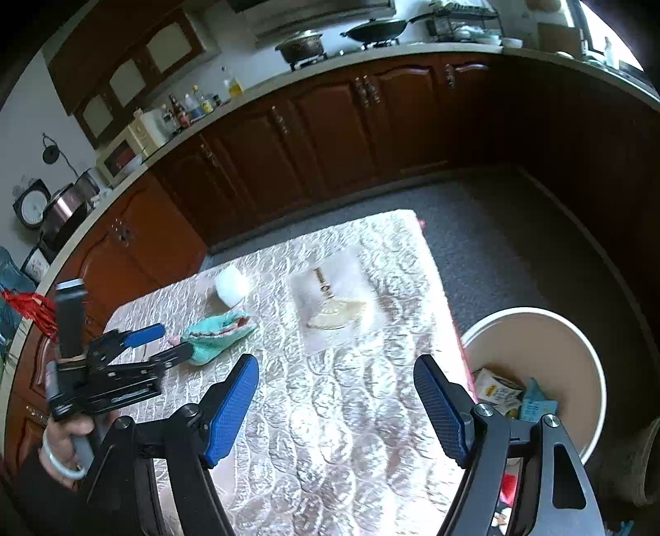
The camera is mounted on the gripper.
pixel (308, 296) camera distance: 327mm
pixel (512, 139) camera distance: 992mm
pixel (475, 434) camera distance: 63mm
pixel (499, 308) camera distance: 756mm
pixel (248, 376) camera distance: 105mm
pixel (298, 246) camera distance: 400mm
